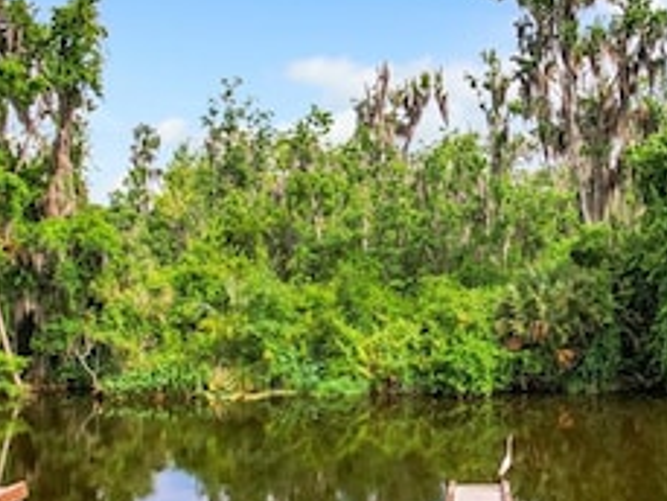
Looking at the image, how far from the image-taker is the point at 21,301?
29641 millimetres

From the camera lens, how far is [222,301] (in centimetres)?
3094

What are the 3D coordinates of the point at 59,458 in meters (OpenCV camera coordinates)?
(-5.20, 4.04, 21.04)

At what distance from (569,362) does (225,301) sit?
404 inches

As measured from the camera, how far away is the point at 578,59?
3677 cm

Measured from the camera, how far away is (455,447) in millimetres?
20628

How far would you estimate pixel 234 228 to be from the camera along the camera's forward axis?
1433 inches

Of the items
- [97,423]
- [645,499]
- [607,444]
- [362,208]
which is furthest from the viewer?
[362,208]

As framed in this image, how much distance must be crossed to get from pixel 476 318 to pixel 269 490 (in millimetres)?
11715

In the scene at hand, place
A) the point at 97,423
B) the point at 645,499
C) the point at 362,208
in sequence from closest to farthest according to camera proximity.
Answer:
the point at 645,499 → the point at 97,423 → the point at 362,208

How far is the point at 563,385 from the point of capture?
27.4 metres

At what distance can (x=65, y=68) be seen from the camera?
29.0m

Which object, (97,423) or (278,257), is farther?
(278,257)

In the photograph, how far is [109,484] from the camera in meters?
18.7

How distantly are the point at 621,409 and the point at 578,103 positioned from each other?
15983 mm

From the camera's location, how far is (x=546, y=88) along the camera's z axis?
126 ft

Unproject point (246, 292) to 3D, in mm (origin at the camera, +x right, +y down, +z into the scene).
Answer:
(-2411, 1210, 30411)

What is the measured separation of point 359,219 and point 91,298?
10.3 metres

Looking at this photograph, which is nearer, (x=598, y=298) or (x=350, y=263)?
(x=598, y=298)

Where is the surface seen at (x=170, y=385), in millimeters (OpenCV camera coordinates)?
(-4281, 3654, 28817)

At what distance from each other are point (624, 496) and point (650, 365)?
11516mm

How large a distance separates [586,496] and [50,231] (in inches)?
681

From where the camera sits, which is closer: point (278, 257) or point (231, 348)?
point (231, 348)
